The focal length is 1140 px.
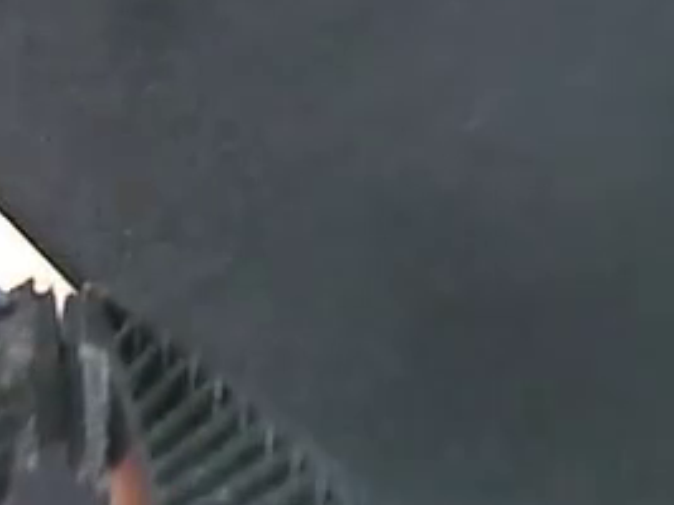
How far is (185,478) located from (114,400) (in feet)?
0.050

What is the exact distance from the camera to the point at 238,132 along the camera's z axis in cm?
26.1

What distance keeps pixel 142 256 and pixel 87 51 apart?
0.048 metres

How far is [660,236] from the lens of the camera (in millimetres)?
300

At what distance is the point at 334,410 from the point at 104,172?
7.9cm

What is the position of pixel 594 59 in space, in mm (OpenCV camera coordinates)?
(61, -47, 287)

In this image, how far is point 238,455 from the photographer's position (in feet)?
0.340

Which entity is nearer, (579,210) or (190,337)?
(190,337)

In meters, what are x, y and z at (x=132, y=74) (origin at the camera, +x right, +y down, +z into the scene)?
(-0.045, -0.040, 0.251)

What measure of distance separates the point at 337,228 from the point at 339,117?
1.02 inches

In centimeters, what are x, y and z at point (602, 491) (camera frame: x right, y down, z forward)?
(6.4, 5.8, 30.5)

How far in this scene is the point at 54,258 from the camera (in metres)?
0.252

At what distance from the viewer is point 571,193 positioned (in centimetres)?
29.0

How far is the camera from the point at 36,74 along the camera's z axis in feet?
0.802

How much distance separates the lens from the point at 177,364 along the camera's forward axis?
116 mm

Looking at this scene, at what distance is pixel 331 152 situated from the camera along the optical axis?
0.884 feet

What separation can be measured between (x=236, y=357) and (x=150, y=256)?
0.103 ft

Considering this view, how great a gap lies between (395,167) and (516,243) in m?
0.036

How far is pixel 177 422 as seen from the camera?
0.108m
